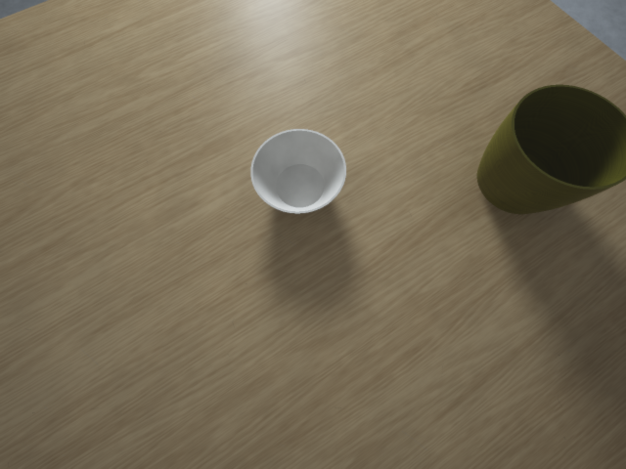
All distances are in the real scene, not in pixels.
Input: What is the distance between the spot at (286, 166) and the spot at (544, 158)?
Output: About 35 cm
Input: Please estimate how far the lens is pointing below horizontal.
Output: About 72 deg
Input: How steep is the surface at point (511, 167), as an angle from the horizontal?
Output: About 87 deg
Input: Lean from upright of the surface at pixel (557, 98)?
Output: About 2 deg
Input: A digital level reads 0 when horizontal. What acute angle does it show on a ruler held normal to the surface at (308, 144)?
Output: About 28 deg
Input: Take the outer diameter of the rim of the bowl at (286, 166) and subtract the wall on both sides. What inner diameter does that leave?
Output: About 11 cm
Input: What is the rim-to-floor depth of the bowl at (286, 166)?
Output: About 4 cm
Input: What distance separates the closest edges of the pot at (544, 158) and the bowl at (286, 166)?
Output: About 17 cm
